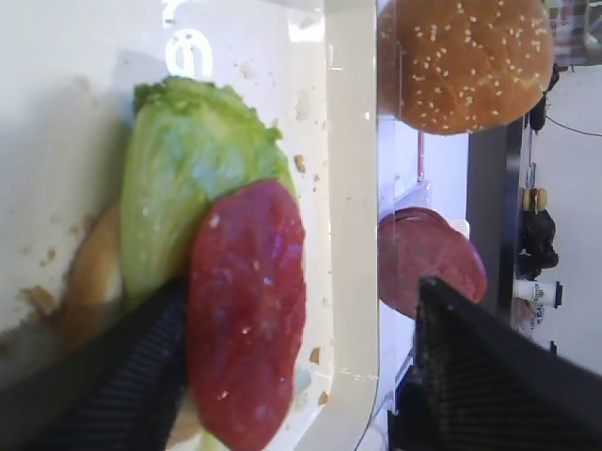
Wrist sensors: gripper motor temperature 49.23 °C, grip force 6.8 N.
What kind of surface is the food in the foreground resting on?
A pale, whitish tray or board

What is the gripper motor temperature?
49.23 °C

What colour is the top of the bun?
Golden brown

Could you tell me the side and height adjustment to line the gripper up with the light green lettuce leaf near [189, 179]?
left: 2.8 centimetres, up: 3.4 centimetres

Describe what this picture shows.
A close view from a gripper shows a red slice and a green leaf on a pale surface, with a seeded bun top and another reddish round item off to the right and dark, blurry gripper fingers at the bottom.

How far left/right must the TCP travel to sit in line with the pinkish-red tomato slice near [249, 311]?
left: 1.5 centimetres

